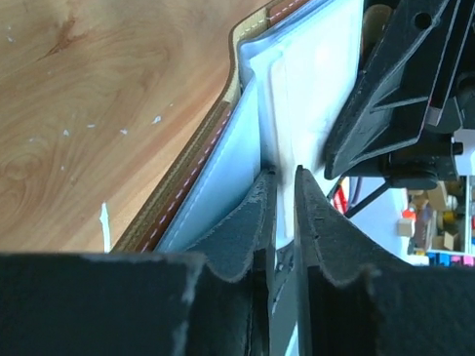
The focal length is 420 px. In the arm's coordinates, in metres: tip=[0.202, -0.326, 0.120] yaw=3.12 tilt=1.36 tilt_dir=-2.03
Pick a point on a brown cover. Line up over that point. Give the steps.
Brown cover: pixel (141, 236)
Going straight down, the gripper lands at: (75, 181)
Gap right in the picture ≈ -0.065 m (measured in the arm's xy plane; from this camera angle, the point appears right of the landing spot)
Gap up in the picture ≈ -0.018 m
Picture right, in the arm's axes = (cos(yaw), sin(yaw)) = (cos(3.12), sin(3.12)) = (-1.000, 0.022)
Picture up, in the arm's axes = (-sin(yaw), cos(yaw)) = (-0.022, -1.000)
Move = gap right × picture right + gap up × picture up = -0.065 × (-1.000, 0.022) + (-0.018) × (-0.022, -1.000) = (0.065, 0.017) m
Target = tip + move = (0.202, -0.326) + (0.065, 0.017) = (0.267, -0.309) m
Length of the move = √(0.065² + 0.017²) = 0.067 m
Lined up before moving (within 0.02 m)? 0.067 ≥ 0.02, so no
